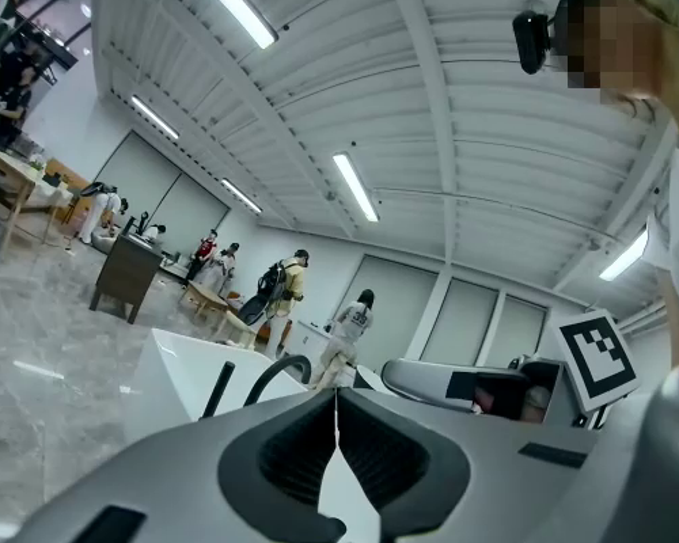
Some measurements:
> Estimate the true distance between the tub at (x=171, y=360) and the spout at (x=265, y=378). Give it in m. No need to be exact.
0.5
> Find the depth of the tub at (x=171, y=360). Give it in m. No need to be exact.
0.6
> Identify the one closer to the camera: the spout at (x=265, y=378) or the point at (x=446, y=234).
spout at (x=265, y=378)
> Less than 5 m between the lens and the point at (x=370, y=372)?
Yes.
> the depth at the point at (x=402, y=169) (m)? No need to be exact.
2.3
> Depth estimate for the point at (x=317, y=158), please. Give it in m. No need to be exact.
2.8
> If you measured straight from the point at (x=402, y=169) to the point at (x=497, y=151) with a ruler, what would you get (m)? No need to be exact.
1.1
